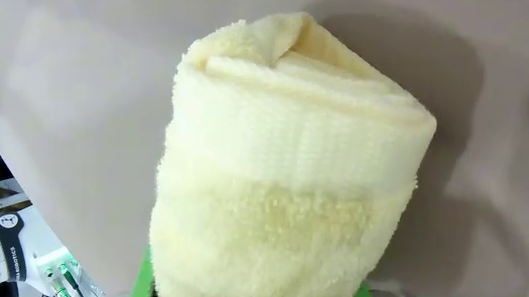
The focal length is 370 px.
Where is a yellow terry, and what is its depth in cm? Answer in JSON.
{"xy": [281, 226], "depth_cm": 9.3}
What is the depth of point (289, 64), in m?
0.097
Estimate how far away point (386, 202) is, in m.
0.099
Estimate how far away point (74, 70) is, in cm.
25.9
